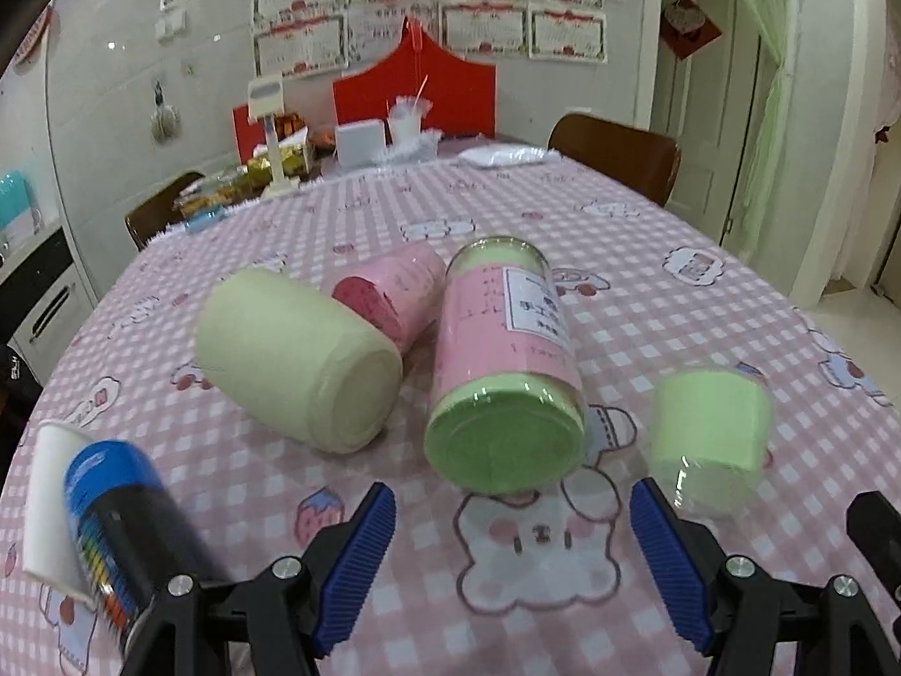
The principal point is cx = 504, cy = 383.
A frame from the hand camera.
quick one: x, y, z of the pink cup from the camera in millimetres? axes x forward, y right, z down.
(205, -64, -48)
